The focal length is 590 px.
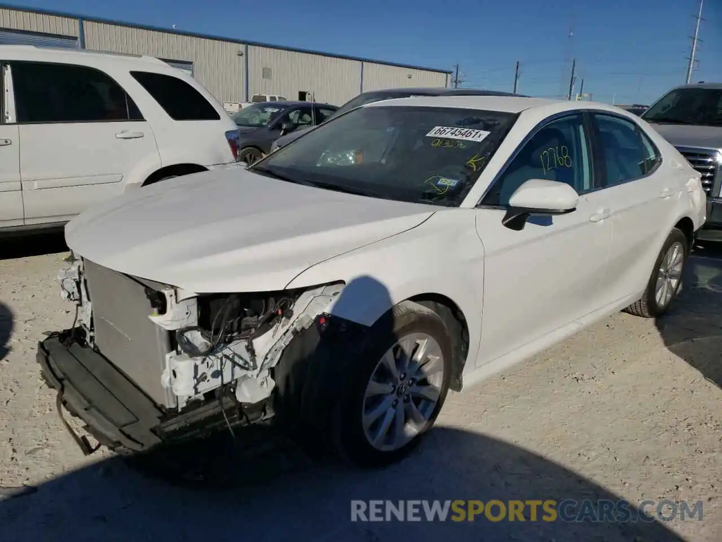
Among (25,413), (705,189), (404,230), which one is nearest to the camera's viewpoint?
(404,230)

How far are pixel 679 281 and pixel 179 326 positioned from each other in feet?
14.6

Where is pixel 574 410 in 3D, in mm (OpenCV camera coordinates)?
(1275, 830, 3504)

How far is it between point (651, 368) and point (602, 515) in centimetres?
179

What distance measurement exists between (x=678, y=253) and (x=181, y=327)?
4.29m

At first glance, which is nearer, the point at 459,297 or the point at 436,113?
the point at 459,297

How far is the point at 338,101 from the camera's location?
37.0 meters

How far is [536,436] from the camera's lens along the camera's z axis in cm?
320

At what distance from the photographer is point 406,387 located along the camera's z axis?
2.76m

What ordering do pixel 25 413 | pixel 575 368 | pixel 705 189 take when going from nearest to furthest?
1. pixel 25 413
2. pixel 575 368
3. pixel 705 189

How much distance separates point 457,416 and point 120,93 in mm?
4550

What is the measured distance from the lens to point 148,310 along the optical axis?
2346 millimetres

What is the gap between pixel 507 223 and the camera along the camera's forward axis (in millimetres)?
3037

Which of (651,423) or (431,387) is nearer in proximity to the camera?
(431,387)

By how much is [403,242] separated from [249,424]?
1014mm

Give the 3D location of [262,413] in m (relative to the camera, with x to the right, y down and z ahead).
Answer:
(-0.41, 0.59, 2.44)

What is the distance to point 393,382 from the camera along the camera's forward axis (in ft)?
8.83

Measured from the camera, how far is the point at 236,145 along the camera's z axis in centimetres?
651

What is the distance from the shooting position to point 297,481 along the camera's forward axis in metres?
2.75

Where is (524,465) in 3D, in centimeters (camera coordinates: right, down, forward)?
(82, 98, 296)

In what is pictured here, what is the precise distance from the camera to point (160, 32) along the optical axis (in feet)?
89.0

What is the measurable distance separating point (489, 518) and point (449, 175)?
5.57 feet

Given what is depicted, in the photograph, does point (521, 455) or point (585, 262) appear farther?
point (585, 262)
